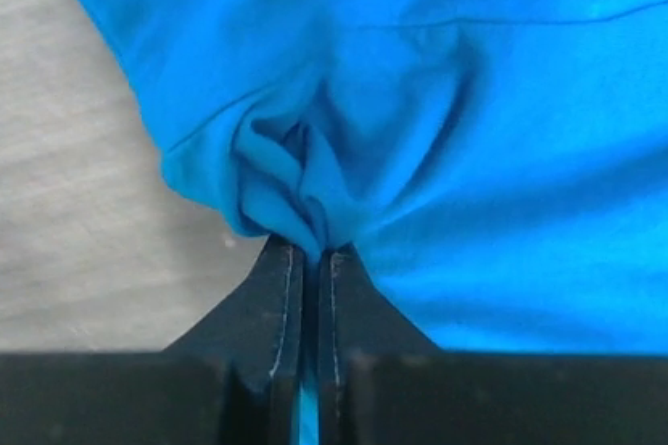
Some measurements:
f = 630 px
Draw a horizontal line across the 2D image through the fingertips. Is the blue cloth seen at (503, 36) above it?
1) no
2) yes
2

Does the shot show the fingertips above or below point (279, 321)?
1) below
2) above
2

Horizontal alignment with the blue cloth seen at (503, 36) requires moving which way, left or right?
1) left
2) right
2

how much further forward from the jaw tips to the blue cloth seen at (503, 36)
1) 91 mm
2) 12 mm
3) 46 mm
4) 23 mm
4

